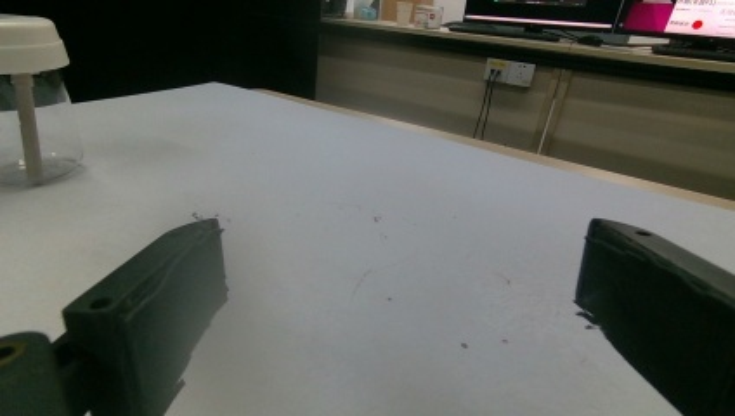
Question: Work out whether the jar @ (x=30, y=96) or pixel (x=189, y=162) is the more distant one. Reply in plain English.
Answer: Pixel (x=189, y=162), I'd say.

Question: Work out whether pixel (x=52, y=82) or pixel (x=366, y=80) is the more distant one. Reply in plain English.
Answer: Pixel (x=366, y=80), I'd say.

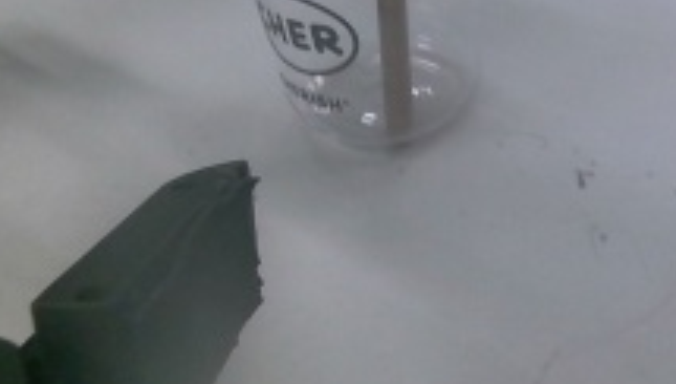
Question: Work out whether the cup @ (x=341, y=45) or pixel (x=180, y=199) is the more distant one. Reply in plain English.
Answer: The cup @ (x=341, y=45), I'd say.

